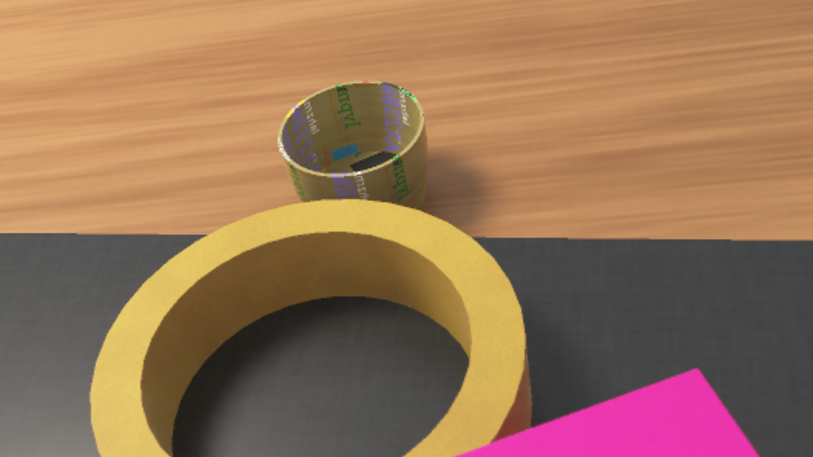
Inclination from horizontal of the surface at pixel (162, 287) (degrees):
0 degrees
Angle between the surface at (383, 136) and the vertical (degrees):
10 degrees
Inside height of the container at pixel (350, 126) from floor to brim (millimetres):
23 mm
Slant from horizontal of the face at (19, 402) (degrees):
0 degrees
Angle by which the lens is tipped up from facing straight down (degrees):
46 degrees
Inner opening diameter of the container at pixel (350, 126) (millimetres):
38 mm
